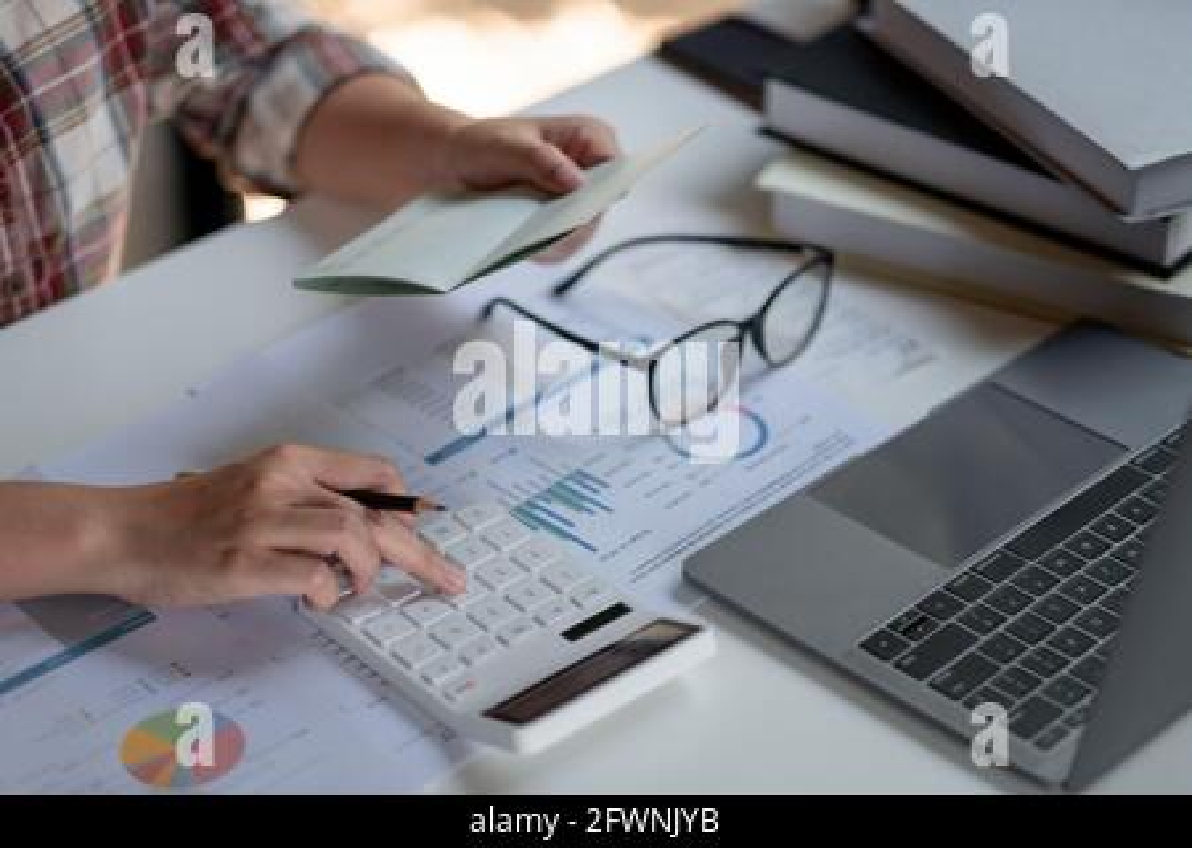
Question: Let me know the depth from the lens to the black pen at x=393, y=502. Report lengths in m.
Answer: 1.132m

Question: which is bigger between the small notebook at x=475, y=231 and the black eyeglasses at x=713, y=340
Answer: The small notebook

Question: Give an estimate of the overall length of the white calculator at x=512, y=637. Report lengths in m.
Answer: 0.160m

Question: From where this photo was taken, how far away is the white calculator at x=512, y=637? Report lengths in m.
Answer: 1.085m

